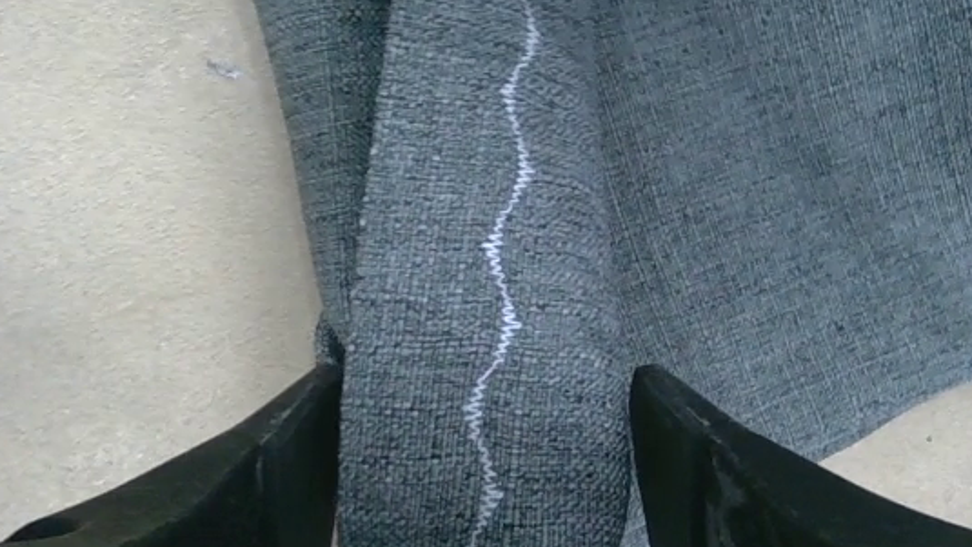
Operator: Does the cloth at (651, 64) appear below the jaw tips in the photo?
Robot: No.
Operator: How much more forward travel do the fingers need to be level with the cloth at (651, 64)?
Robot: 60 mm or so.
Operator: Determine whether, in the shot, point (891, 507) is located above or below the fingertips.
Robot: Point (891, 507) appears below the fingertips in the shot.
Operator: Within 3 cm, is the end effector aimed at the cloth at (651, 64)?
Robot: No
